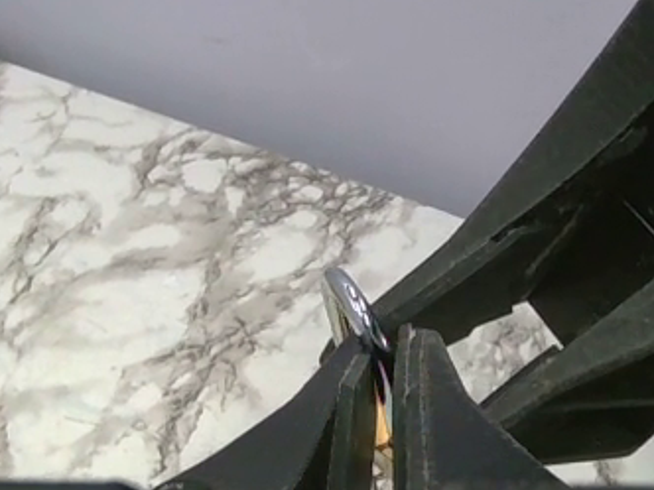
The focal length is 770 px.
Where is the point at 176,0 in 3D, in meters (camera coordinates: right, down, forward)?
(-0.143, -0.235, 0.769)

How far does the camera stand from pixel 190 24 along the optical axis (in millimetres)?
777

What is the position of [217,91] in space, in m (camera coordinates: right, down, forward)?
(-0.109, -0.156, 0.806)

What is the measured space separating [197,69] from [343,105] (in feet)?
0.51

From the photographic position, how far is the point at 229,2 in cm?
74.9

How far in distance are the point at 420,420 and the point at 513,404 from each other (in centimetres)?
7.8

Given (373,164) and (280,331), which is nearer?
(280,331)

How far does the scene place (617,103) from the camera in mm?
180

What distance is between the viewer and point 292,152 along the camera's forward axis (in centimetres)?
81.4

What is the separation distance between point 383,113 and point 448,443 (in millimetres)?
684

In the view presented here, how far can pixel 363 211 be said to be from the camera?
28.10 inches

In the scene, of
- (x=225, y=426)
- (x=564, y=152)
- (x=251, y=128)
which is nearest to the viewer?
(x=564, y=152)

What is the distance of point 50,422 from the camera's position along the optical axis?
0.49 meters

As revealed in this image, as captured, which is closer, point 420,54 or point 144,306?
point 144,306

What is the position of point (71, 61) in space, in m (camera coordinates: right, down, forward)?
(-0.266, -0.193, 0.852)

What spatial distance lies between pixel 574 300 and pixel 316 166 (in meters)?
0.60

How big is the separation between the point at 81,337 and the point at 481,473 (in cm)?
50.0

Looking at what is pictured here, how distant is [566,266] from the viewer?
0.718 feet

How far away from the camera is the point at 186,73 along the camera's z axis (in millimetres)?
809

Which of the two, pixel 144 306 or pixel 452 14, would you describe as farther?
pixel 452 14

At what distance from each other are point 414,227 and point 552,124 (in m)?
0.52

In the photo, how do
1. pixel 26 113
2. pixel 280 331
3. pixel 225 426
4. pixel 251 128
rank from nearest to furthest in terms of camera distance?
pixel 225 426 < pixel 280 331 < pixel 26 113 < pixel 251 128

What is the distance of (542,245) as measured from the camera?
0.20 metres
